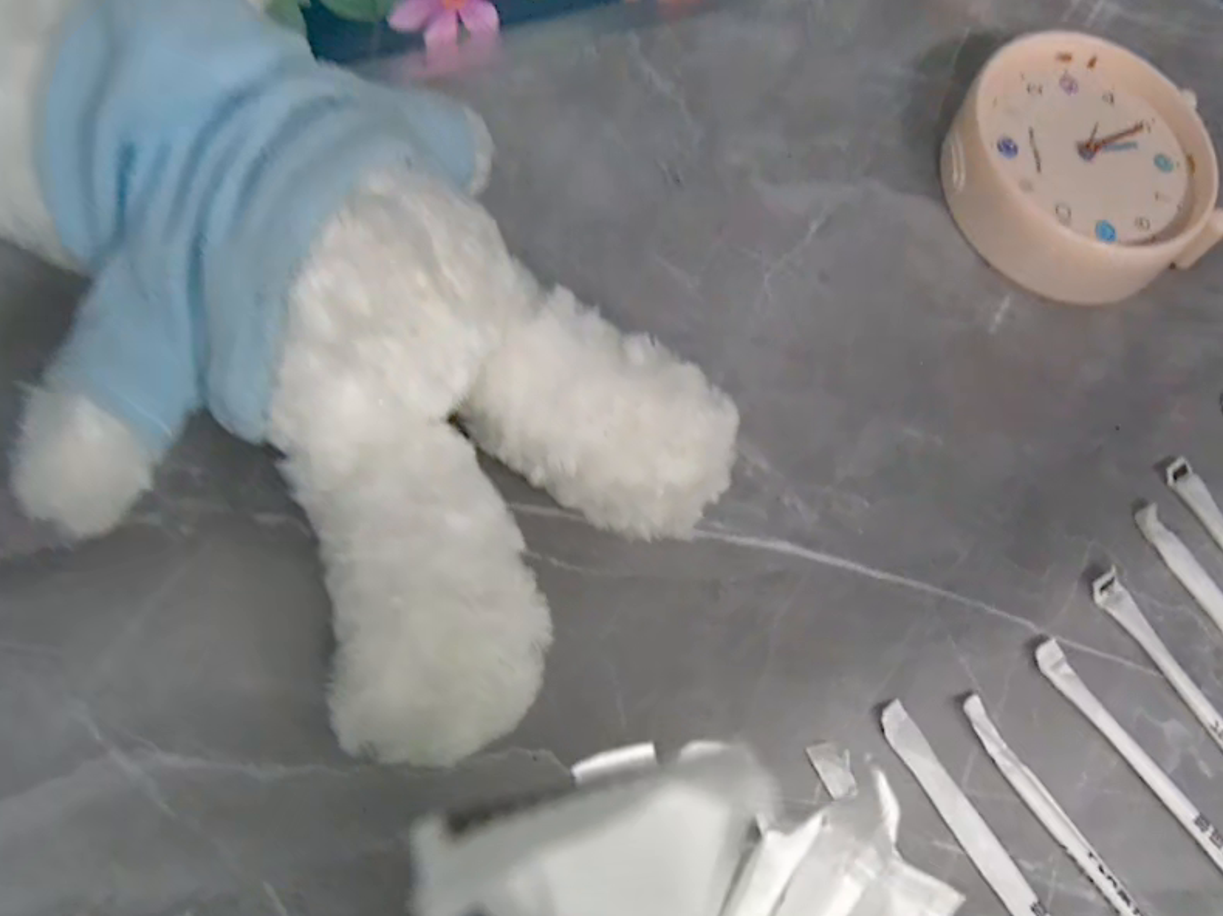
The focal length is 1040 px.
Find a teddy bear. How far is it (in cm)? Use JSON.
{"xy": [92, 107], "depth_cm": 31.5}
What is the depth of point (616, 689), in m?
0.385
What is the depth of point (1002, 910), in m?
0.381
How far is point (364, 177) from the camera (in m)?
0.318
